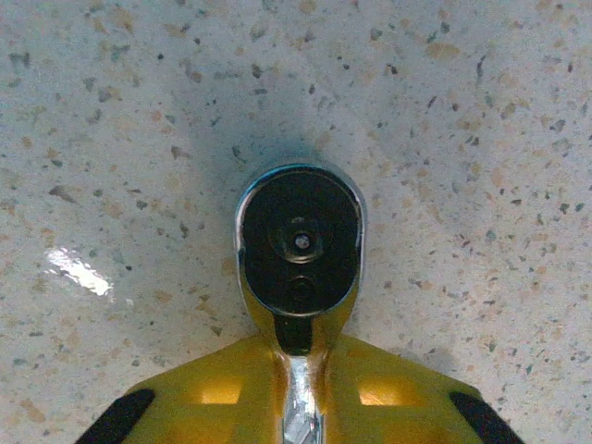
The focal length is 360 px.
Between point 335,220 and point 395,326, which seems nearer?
point 335,220

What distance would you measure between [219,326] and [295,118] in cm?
5.3

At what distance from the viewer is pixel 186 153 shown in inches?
3.05

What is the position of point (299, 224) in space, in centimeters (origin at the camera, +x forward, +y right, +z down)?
(7.5, 0.1, 0.1)

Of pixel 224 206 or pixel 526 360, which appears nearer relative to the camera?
pixel 224 206

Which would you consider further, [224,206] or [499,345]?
[499,345]

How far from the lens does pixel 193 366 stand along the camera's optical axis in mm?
72

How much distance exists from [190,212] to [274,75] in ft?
0.12

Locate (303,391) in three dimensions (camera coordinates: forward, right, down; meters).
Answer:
(0.084, 0.002, 0.040)

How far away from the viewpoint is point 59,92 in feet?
0.23

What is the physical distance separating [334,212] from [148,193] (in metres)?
0.04

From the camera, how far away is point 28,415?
88 millimetres

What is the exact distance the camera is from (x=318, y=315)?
0.08 metres

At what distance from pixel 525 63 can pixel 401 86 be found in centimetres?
3.1

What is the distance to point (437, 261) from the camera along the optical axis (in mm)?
94

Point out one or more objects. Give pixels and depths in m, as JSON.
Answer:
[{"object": "dark-headed ratchet", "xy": [298, 250], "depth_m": 0.076}]

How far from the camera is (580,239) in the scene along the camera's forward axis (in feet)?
0.32

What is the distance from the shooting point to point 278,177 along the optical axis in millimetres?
73
